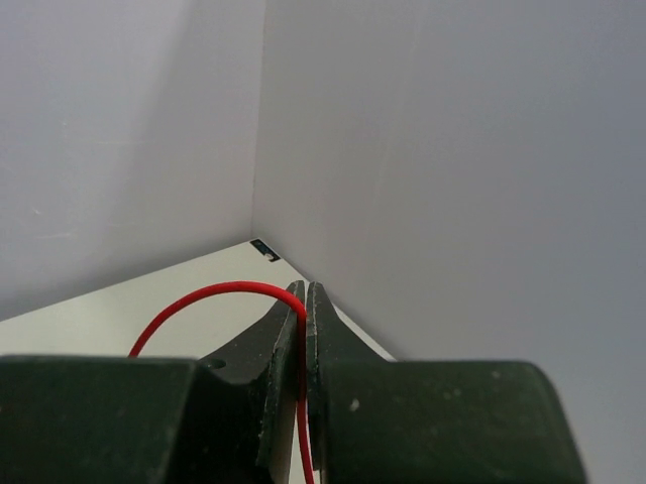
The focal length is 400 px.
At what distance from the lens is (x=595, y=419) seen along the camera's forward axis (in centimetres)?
59.2

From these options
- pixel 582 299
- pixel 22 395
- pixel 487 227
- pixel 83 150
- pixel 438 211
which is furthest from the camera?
pixel 83 150

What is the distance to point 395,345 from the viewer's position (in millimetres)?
879

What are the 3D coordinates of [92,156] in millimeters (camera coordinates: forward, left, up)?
(771, 455, 179)

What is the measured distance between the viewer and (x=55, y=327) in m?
0.796

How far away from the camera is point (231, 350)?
0.083 m

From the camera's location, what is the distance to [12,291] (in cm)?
80.3

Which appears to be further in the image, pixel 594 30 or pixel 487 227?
pixel 487 227

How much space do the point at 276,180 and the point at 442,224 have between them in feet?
1.568

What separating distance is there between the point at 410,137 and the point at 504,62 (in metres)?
0.191

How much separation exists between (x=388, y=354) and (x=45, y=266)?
29.83 inches

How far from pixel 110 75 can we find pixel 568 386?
3.097ft

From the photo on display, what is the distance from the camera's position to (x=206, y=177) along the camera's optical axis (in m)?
0.970

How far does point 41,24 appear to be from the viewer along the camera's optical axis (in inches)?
24.29

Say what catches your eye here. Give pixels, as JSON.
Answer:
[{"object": "thin red cable", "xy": [217, 287]}]

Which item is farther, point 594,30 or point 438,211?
point 438,211

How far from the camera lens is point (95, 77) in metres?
0.702

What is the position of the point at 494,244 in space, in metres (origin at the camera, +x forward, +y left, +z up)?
(0.637, -0.276, 0.005)
